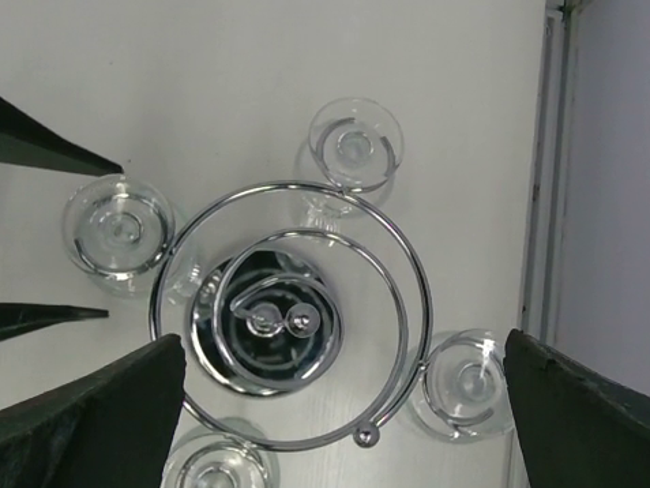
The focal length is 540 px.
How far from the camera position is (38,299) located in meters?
0.496

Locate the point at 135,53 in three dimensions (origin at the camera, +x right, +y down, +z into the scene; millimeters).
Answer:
(-187, -188, 548)

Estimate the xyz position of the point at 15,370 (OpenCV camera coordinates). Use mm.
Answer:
(-274, 112, 482)

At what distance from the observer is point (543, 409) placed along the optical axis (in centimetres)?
11.5

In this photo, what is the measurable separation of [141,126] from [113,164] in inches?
8.01

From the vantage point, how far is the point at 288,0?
58.0 centimetres

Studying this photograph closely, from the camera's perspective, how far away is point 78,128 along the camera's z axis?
0.528m

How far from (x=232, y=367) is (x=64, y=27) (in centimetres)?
36.9

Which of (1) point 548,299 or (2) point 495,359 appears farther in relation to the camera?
(1) point 548,299

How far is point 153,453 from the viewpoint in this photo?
12.4 cm

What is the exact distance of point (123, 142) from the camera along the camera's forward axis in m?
0.531

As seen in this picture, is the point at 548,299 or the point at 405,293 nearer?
the point at 405,293

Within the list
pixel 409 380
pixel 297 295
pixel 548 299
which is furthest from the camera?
pixel 548 299

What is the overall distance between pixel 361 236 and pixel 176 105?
8.84 inches

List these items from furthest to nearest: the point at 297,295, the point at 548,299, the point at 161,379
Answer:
1. the point at 548,299
2. the point at 297,295
3. the point at 161,379

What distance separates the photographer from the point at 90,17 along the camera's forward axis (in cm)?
55.0

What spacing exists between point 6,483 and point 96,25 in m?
0.567

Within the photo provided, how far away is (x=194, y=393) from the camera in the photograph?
497 mm

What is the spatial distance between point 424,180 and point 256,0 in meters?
0.257

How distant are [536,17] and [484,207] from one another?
242 millimetres

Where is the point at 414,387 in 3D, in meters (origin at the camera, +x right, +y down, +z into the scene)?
(0.048, 0.077, 0.279)

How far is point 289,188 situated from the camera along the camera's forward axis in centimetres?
30.6

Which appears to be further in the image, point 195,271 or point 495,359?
point 195,271
